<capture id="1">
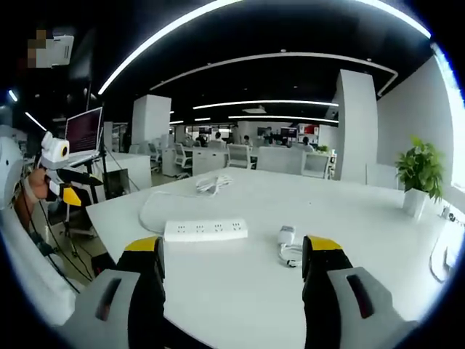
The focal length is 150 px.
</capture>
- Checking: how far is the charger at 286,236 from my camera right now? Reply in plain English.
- The depth of the charger at 286,236 is 32 cm.
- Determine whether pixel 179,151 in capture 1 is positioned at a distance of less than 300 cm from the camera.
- No
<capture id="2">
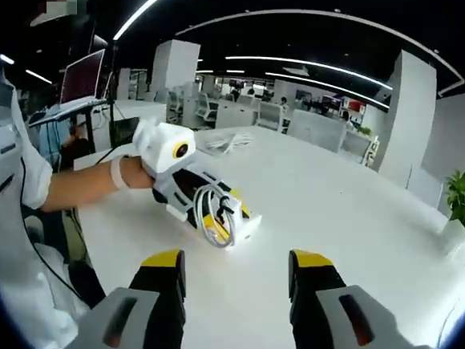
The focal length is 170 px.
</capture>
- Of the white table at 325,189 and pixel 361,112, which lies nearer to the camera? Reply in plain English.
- Looking at the white table at 325,189 and pixel 361,112, the camera sits closer to the white table at 325,189.
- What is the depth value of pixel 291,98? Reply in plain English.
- Along the camera's viewing axis, pixel 291,98 is 455 cm out.
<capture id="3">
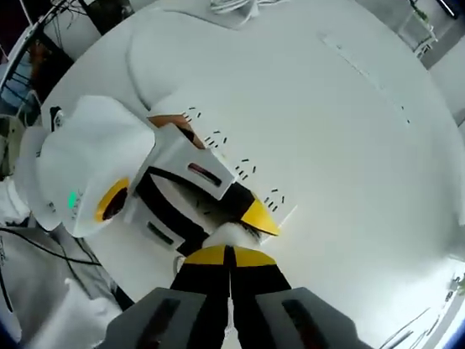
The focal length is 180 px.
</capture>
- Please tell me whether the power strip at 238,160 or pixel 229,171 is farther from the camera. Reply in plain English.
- Given the power strip at 238,160 and pixel 229,171, the farther one from the lens is the power strip at 238,160.
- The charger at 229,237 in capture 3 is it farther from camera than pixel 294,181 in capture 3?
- No
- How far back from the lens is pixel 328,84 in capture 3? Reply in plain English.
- Relative to the camera, pixel 328,84 in capture 3 sits at a depth of 24 cm.
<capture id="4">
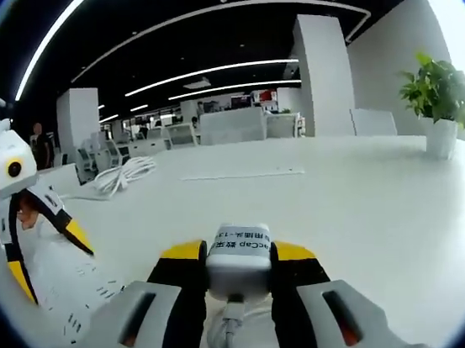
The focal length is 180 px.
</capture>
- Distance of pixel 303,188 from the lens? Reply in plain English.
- Seen from the camera, pixel 303,188 lies at a depth of 29 cm.
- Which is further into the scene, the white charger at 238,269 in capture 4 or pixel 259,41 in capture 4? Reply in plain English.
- For the white charger at 238,269 in capture 4 versus pixel 259,41 in capture 4, the deeper object is pixel 259,41 in capture 4.
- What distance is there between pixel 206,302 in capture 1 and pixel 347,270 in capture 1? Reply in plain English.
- A string stretched from pixel 206,302 in capture 1 to pixel 347,270 in capture 1 would measure 21 cm.
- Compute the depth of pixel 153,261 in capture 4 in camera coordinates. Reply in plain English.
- The range from the camera to pixel 153,261 in capture 4 is 16 cm.
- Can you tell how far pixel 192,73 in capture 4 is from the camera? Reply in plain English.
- The camera sees pixel 192,73 in capture 4 at a depth of 428 cm.
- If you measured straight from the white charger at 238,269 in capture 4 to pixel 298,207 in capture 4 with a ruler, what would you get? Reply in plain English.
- The vector from the white charger at 238,269 in capture 4 to pixel 298,207 in capture 4 has a length of 18 cm.
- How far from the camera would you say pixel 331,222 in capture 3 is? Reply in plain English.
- The scene depth at pixel 331,222 in capture 3 is 20 cm.
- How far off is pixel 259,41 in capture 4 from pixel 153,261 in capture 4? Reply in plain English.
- Going straight from pixel 153,261 in capture 4 to pixel 259,41 in capture 4 covers 422 cm.
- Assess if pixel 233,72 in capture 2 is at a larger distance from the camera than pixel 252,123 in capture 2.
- Yes
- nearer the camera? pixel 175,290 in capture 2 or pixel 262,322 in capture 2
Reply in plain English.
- Weighing pixel 175,290 in capture 2 against pixel 262,322 in capture 2 for camera distance, the nearer is pixel 175,290 in capture 2.
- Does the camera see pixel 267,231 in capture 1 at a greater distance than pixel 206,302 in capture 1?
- Yes
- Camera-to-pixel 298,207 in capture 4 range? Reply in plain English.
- The camera sees pixel 298,207 in capture 4 at a depth of 23 cm.
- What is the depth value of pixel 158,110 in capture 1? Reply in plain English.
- The estimated depth of pixel 158,110 in capture 1 from the camera is 423 cm.
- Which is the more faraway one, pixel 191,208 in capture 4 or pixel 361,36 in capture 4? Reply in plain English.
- Between pixel 191,208 in capture 4 and pixel 361,36 in capture 4, the greater distance from the camera belongs to pixel 361,36 in capture 4.
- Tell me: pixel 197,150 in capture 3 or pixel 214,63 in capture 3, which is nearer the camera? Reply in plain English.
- In the comparison between pixel 197,150 in capture 3 and pixel 214,63 in capture 3, the closer to the camera is pixel 197,150 in capture 3.
